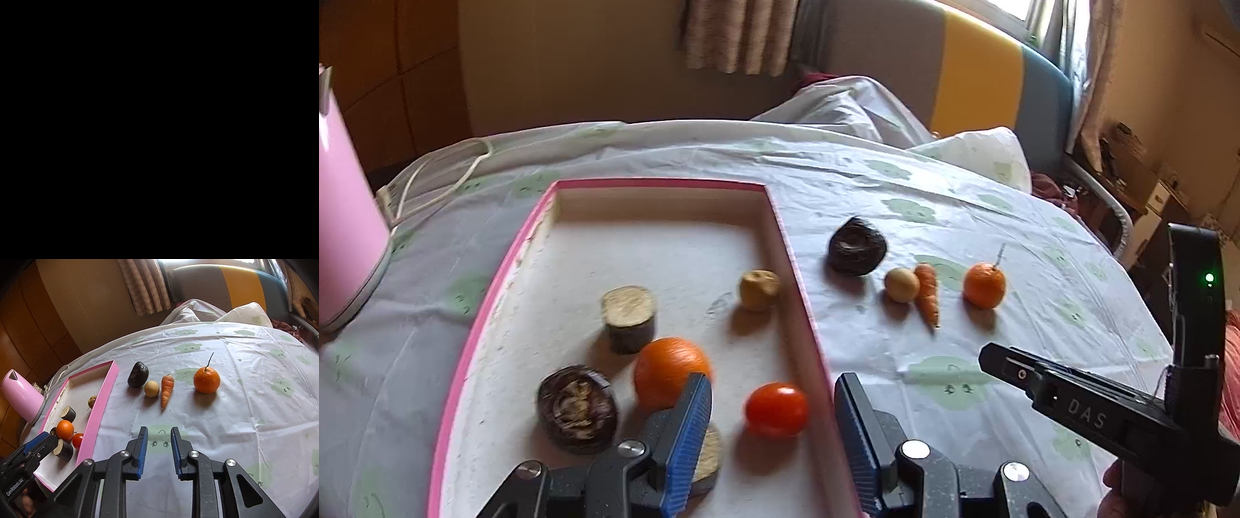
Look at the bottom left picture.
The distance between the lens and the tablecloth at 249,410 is 133 mm.
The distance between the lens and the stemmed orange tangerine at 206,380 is 156 mm.
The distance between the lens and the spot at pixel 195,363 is 225 mm.
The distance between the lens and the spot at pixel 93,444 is 163 mm.
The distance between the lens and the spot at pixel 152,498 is 101 mm.
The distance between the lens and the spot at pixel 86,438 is 149 mm.
